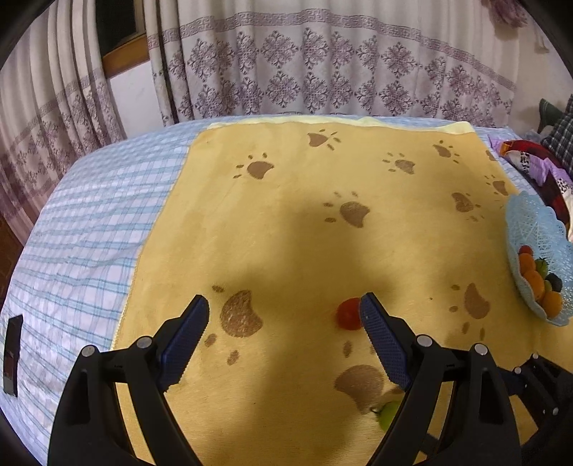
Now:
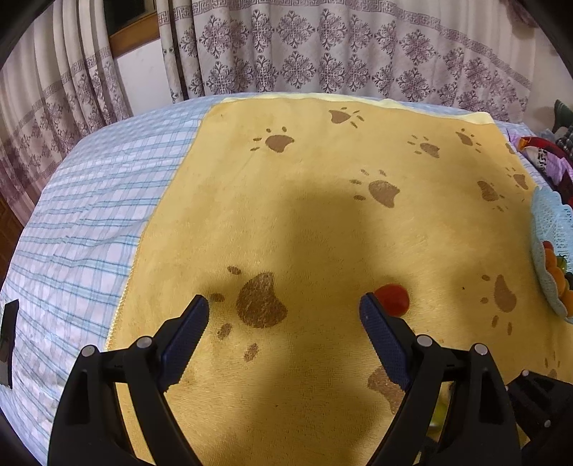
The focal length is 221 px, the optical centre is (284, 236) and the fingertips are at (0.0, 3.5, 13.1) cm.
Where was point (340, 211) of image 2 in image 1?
[312, 233]
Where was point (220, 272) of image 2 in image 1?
[206, 291]
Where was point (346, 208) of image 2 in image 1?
[318, 230]
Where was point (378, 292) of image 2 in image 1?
[344, 305]
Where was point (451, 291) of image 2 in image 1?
[418, 302]
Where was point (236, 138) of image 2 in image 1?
[221, 165]
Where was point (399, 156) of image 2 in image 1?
[373, 175]
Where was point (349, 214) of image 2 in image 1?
[320, 236]
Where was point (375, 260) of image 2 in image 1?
[344, 276]
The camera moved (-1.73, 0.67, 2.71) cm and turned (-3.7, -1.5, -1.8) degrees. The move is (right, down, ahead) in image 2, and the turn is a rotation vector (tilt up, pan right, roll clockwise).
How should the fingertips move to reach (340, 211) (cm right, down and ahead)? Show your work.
Match in image 1: (312, 233)
Lens distortion: small
With the camera's turn undone = (312, 233) rotated by (3.7, 1.5, 1.8) degrees = (318, 220)
Shift in x = 318 - 340 = -22 px
Pixels from centre = 318 - 284 = 34 px
Depth = (focal length · move right - pixels from centre · move ahead) / shift = (221 · (-1.73) - 34 · 2.71) / (-22) = (-382.33 - 92.14) / (-22) = -474.47 / (-22) = 21.6 cm
Right of the camera ≈ 5.6 cm
Down from the camera ≈ -2.6 cm
From the fingertips = (right, down, depth) - fingertips = (5.6, -2.6, 21.6) - (0.0, 3.5, 13.1) = (5.6, -6.1, 8.5) cm
Would the fingertips close on that exact spot? no
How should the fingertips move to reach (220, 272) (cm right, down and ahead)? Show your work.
Match in image 1: (206, 291)
Lens distortion: small
With the camera's turn undone = (206, 291) rotated by (3.7, 1.5, 1.8) degrees = (212, 273)
Shift in x = 212 - 220 = -8 px, too small to triangulate
Depth ≈ 16.9 cm
Right of the camera ≈ -5.1 cm
Down from the camera ≈ 2.9 cm
From the fingertips = (right, down, depth) - fingertips = (-5.1, 2.9, 16.9) - (0.0, 3.5, 13.1) = (-5.1, -0.6, 3.8) cm
Would the fingertips close on that exact spot? no
